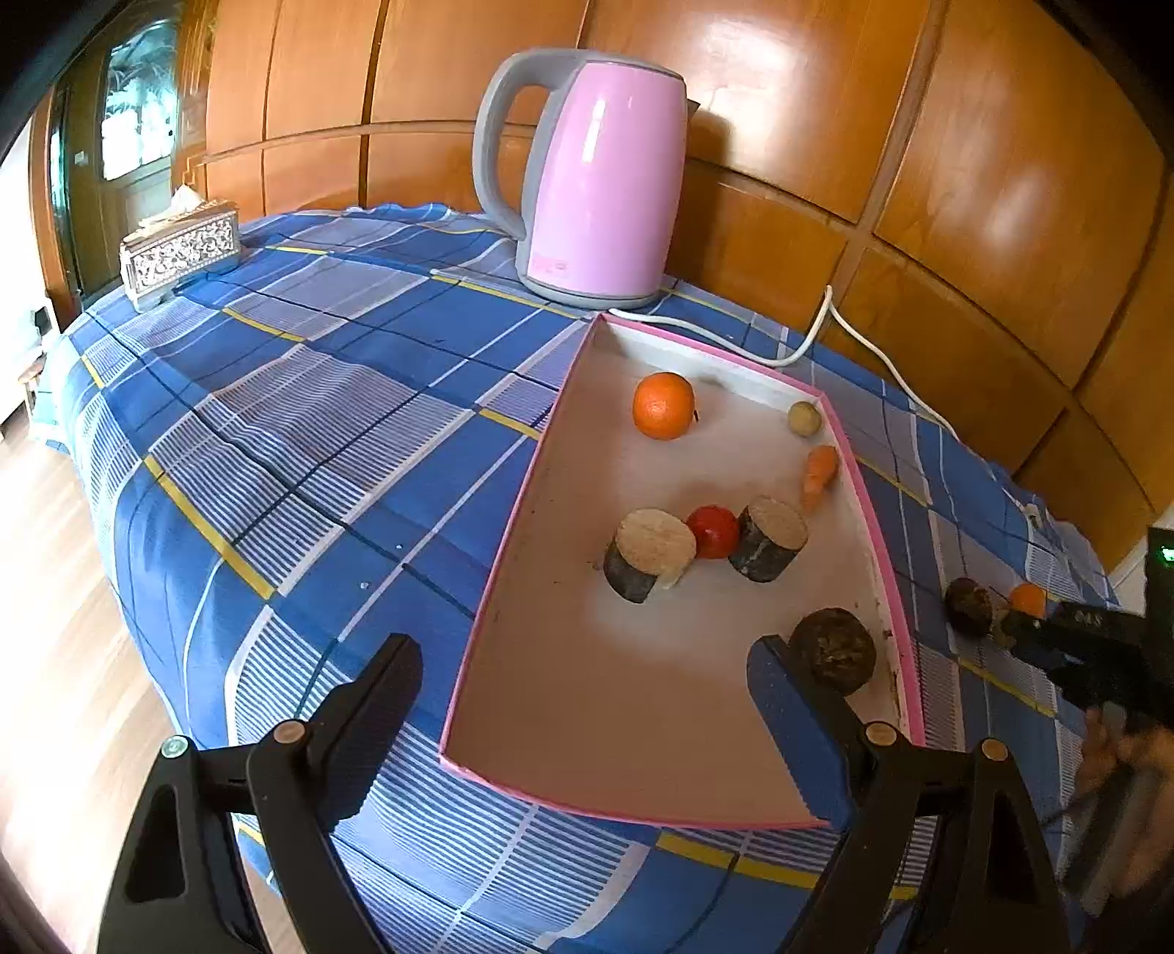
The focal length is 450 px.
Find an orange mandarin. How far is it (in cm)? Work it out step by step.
Location: (662, 405)
Endpoints: (664, 371), (664, 440)
Apparent span = 440 - 371 = 69 px
True span ~ 3.9 cm
Distance from the camera = focal length * true span / apparent span = 450 * 3.9 / 69 = 25.4 cm
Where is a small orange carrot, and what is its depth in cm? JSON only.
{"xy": [818, 475], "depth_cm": 25.7}
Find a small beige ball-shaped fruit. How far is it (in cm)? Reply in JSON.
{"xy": [806, 418], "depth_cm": 29.5}
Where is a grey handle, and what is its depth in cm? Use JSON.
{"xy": [491, 148], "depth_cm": 27.4}
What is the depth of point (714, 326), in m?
0.410
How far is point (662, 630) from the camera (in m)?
0.180
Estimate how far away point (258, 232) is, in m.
0.495
